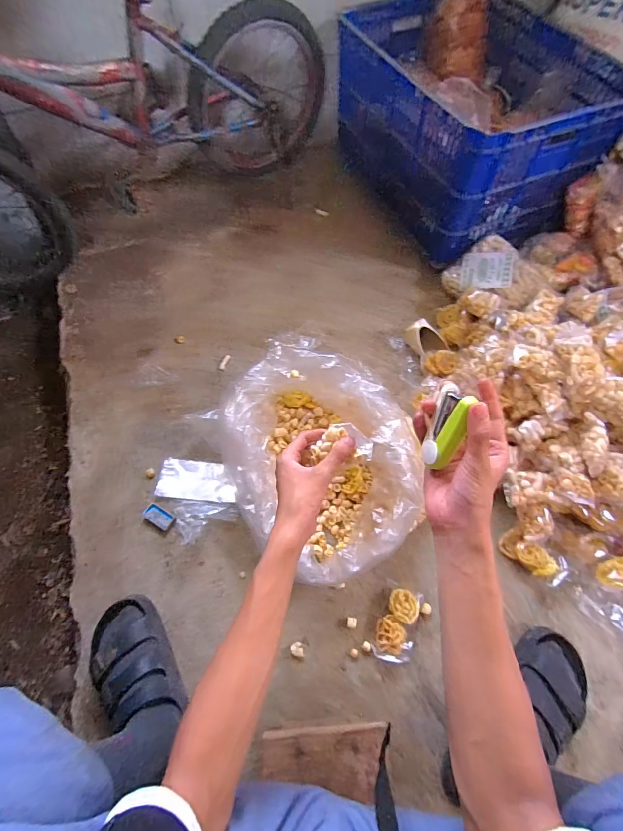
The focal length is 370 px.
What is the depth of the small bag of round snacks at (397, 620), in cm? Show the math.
Endpoints: (405, 588), (388, 663)
Actual size ≈ 12.5 cm
Size in pixels = √((405 − 388)² + (663 − 588)²) = 77 px
Depth = focal length × actual size / size in pixels = 370 × 12.5 / 77 = 60.1 cm
